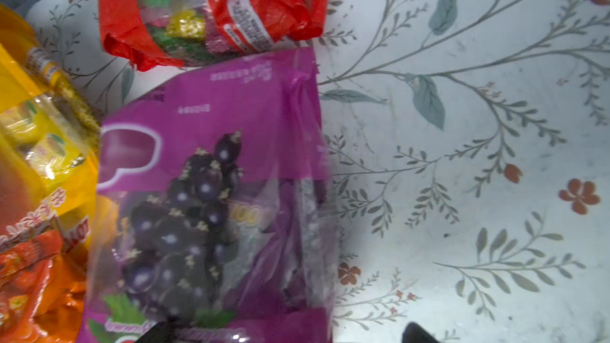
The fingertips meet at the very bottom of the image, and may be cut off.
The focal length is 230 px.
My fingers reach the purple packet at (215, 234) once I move 0.030 m to the left, 0.031 m up and 0.023 m forward.
